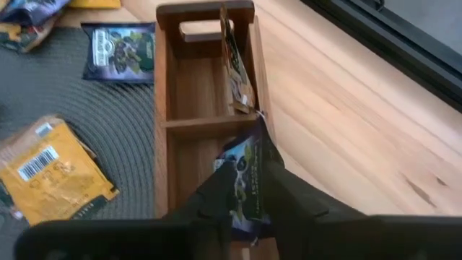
In gripper-forward terms, how far away is the dark tea packet near (244, 181) from the tips?
1.4 cm.
What planar nudge makes the fingers point straight at the dark tea packet near (244, 181)?
Left 0.2 cm, down 1.5 cm.
